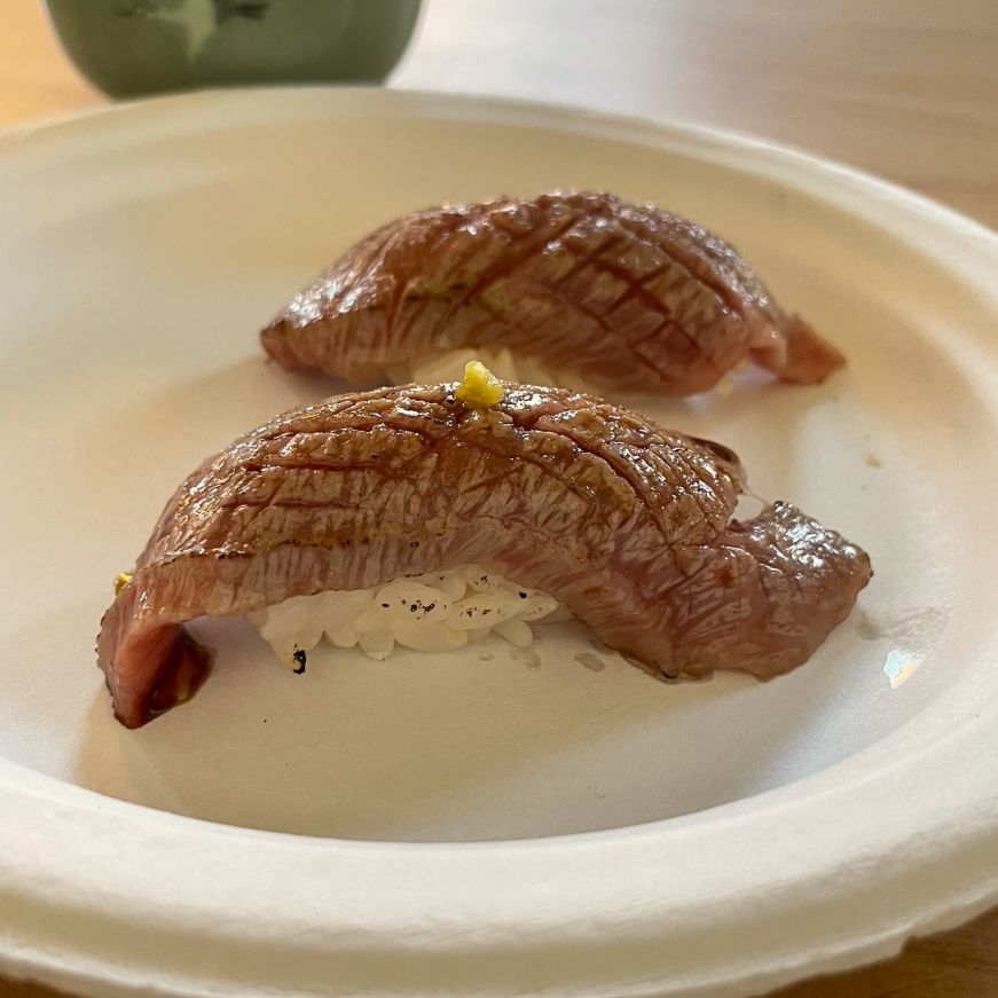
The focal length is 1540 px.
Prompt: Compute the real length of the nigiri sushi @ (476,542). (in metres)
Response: close to 0.080 m

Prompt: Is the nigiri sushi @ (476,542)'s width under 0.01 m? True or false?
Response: false

